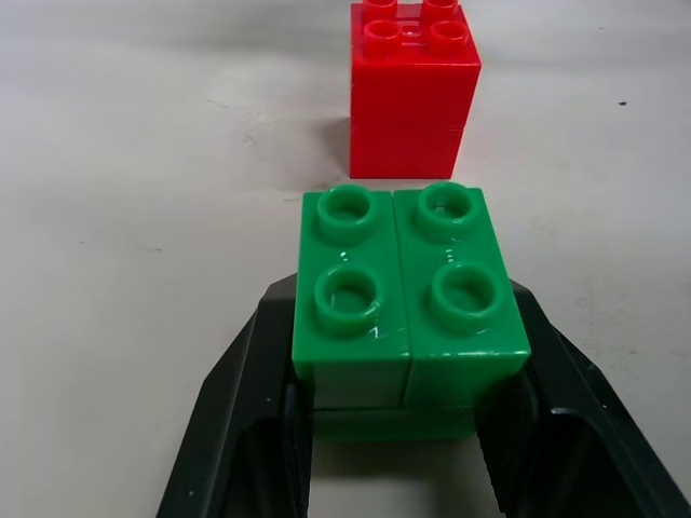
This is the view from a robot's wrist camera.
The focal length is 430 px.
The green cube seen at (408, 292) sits 6.8cm from the camera.
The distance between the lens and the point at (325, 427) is 7.7cm.
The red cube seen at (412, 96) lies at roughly 11.1cm from the camera.
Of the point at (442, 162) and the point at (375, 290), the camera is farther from the point at (442, 162).
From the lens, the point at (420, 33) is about 11.2cm away.
